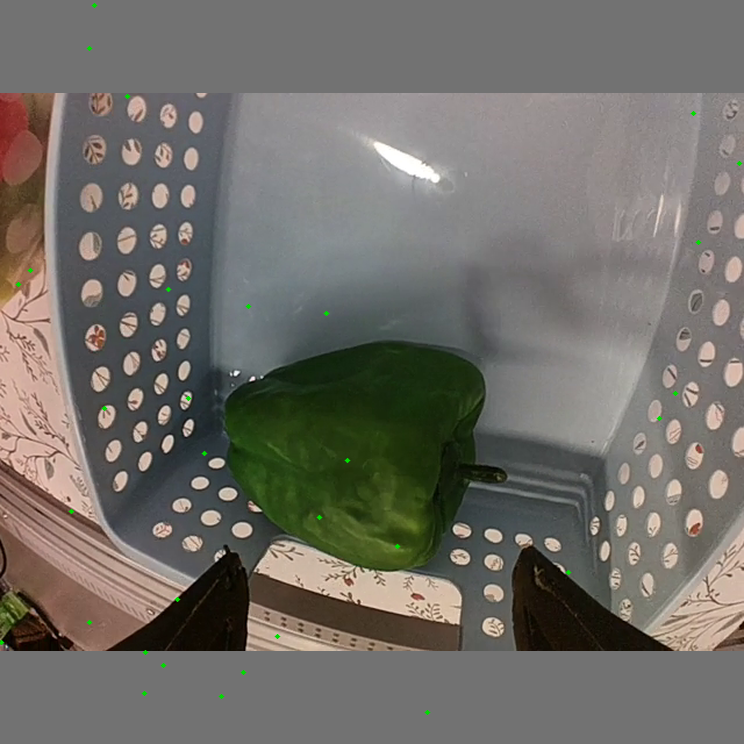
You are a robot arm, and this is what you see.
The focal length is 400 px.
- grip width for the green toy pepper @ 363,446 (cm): 8.9
